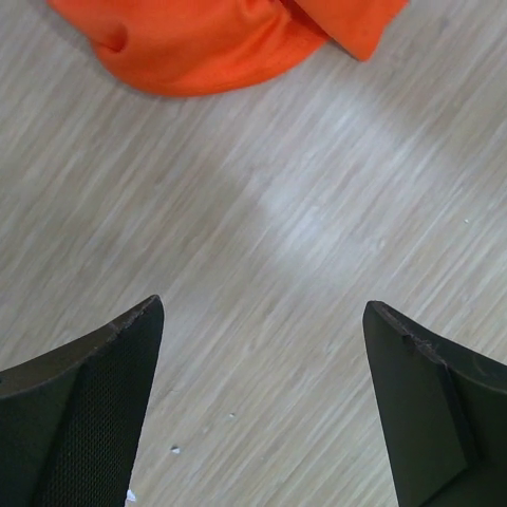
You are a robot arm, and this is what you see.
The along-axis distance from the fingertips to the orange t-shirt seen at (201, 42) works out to 118 millimeters.
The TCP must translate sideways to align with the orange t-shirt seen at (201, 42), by 30 millimeters to the left.
